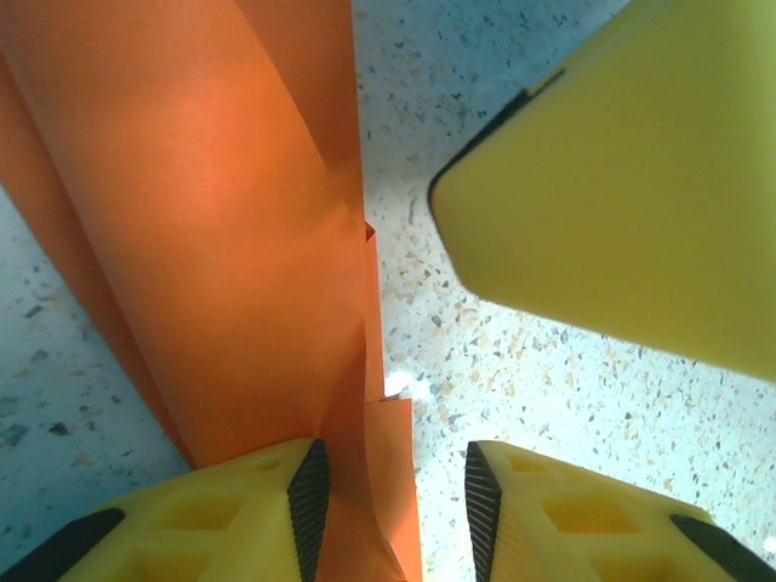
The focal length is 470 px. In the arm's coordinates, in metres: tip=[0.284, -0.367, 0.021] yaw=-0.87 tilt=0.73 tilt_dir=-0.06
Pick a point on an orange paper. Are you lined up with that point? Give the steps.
Orange paper: pixel (182, 163)
Spot straight below the gripper: (375, 453)
Offset right in the picture ≈ -0.039 m
Offset up in the picture ≈ 0.054 m
Picture right, in the arm's axes = (cos(yaw), sin(yaw)) = (cos(-0.87), sin(-0.87)) = (0.645, -0.764)
Picture up, in the arm's axes = (-sin(yaw), cos(yaw)) = (0.764, 0.645)
Move = offset right × picture right + offset up × picture up = -0.039 × (0.645, -0.764) + 0.054 × (0.764, 0.645) = (0.016, 0.065) m
Goal = tip + move = (0.284, -0.367) + (0.016, 0.065) = (0.300, -0.302) m
Distance to move = √(0.016² + 0.065²) = 0.067 m
Lined up (within 0.02 m)? 0.067 ≥ 0.02, so no
